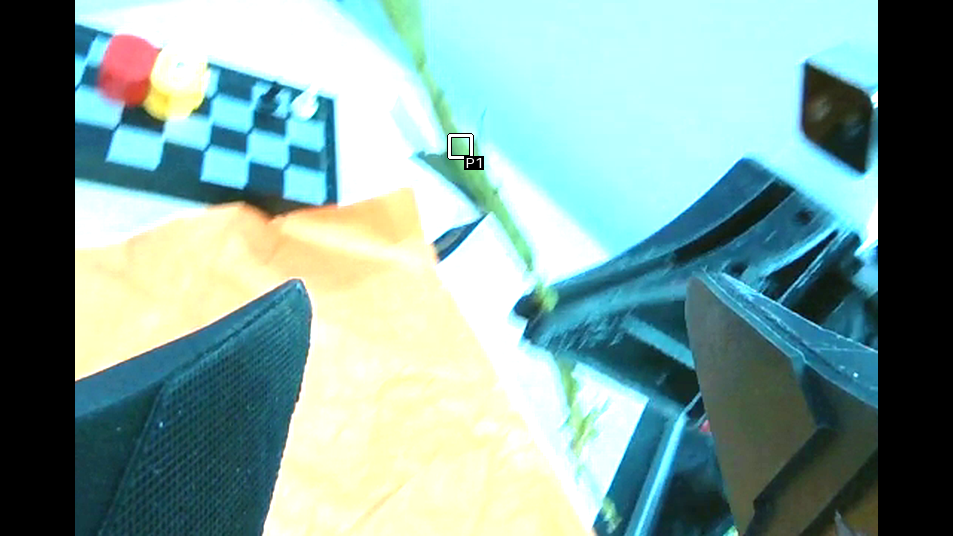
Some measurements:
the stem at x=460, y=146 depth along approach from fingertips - 56 mm
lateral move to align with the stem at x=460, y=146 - 14 mm to the left
